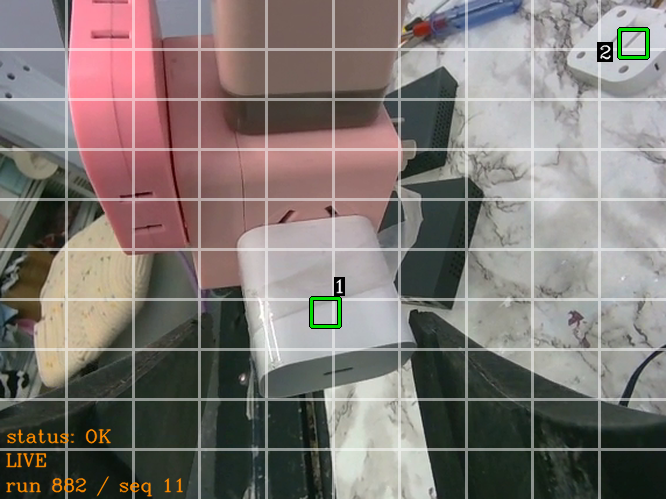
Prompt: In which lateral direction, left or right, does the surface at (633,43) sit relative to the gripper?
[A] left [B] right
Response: B

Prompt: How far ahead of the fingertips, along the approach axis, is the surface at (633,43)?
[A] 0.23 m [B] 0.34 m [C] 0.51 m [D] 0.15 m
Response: A

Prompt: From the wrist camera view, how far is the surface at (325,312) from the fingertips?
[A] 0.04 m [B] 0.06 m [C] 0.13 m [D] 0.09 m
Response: A

